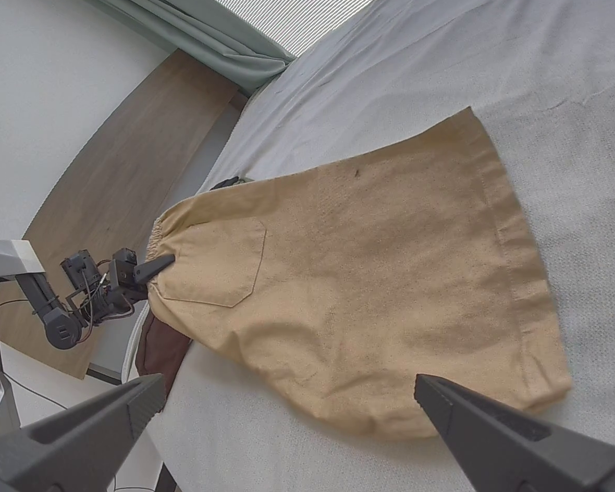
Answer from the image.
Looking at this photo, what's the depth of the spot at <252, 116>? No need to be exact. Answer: About 100 centimetres from the camera.
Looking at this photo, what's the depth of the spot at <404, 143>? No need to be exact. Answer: About 26 centimetres from the camera.
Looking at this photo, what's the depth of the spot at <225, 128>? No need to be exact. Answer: About 123 centimetres from the camera.
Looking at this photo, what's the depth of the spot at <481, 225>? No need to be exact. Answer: About 19 centimetres from the camera.
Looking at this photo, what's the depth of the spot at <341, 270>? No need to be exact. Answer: About 26 centimetres from the camera.
